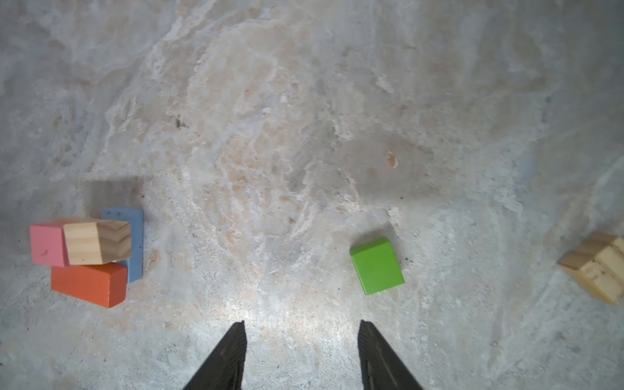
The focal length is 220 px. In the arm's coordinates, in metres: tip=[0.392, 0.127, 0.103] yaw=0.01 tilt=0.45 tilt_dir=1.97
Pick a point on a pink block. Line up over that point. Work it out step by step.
Pink block: at (48, 247)
Spot straight below the gripper: (317, 269)
Gap right in the image ≈ -0.201 m
Gap up in the image ≈ 0.022 m
Image right, in the arm's axes = (cos(yaw), sin(yaw)) = (cos(0.01), sin(0.01)) = (1.000, 0.010)
Image up, in the arm's axes = (-sin(yaw), cos(yaw)) = (-0.010, 1.000)
Move = gap right · image right + gap up · image up = -0.201 · (1.000, 0.010) + 0.022 · (-0.010, 1.000) = (-0.201, 0.020) m
Target = tip + move = (0.392, 0.127) + (-0.201, 0.020) = (0.191, 0.147) m
Distance to move = √((-0.201)² + 0.020²) = 0.202 m
Lined up before moving (within 0.02 m)? 0.202 ≥ 0.02, so no
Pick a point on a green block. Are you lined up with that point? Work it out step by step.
Green block: at (373, 257)
Spot straight below the gripper: (317, 269)
Gap right in the image ≈ 0.042 m
Gap up in the image ≈ 0.015 m
Image right, in the arm's axes = (cos(yaw), sin(yaw)) = (cos(0.01), sin(0.01)) = (1.000, 0.010)
Image up, in the arm's axes = (-sin(yaw), cos(yaw)) = (-0.010, 1.000)
Move = gap right · image right + gap up · image up = 0.042 · (1.000, 0.010) + 0.015 · (-0.010, 1.000) = (0.042, 0.015) m
Target = tip + move = (0.392, 0.127) + (0.042, 0.015) = (0.434, 0.142) m
Distance to move = √(0.042² + 0.015²) = 0.045 m
Lined up (within 0.02 m)? 0.045 ≥ 0.02, so no
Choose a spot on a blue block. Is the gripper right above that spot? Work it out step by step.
Blue block: at (131, 215)
Spot straight below the gripper: (317, 269)
Gap right in the image ≈ -0.160 m
Gap up in the image ≈ 0.043 m
Image right, in the arm's axes = (cos(yaw), sin(yaw)) = (cos(0.01), sin(0.01)) = (1.000, 0.010)
Image up, in the arm's axes = (-sin(yaw), cos(yaw)) = (-0.010, 1.000)
Move = gap right · image right + gap up · image up = -0.160 · (1.000, 0.010) + 0.043 · (-0.010, 1.000) = (-0.160, 0.041) m
Target = tip + move = (0.392, 0.127) + (-0.160, 0.041) = (0.232, 0.168) m
Distance to move = √((-0.160)² + 0.041²) = 0.165 m
Lined up (within 0.02 m)? 0.165 ≥ 0.02, so no
